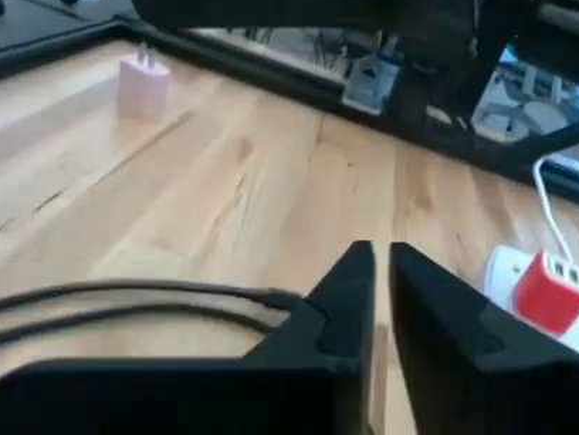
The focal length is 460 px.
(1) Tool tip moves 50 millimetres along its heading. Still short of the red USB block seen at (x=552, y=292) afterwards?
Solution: yes
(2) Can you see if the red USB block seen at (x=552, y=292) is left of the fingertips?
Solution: no
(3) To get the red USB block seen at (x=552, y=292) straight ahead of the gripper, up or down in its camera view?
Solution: Down, in its own frame.
